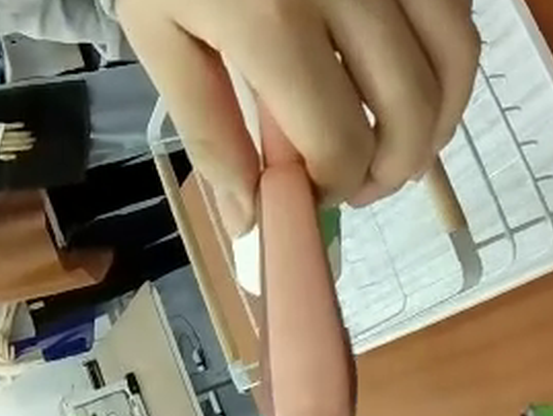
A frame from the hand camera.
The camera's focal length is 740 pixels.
Estimate depth: the spot at [510, 81].
A. 13 centimeters
B. 26 centimeters
C. 6 centimeters
D. 52 centimeters
D
I need to know which is nearer the camera, the spot at [325, 40] or the spot at [81, 305].
A. the spot at [325, 40]
B. the spot at [81, 305]
A
Distance between the spot at [15, 367] and the spot at [502, 52] please
A. 255 centimeters
B. 550 centimeters
C. 118 centimeters
A
what depth is the spot at [502, 52] at
A. 52 centimeters
B. 78 centimeters
A
What's the distance between the spot at [510, 81] and the spot at [188, 322]?
A. 104 centimeters
B. 159 centimeters
B
For the log: distance between the spot at [81, 305] and the spot at [325, 40]?
A. 186 centimeters
B. 281 centimeters
C. 123 centimeters
B
So how far away from us is the spot at [188, 322] in this picture?
A. 201 centimeters
B. 46 centimeters
C. 96 centimeters
A
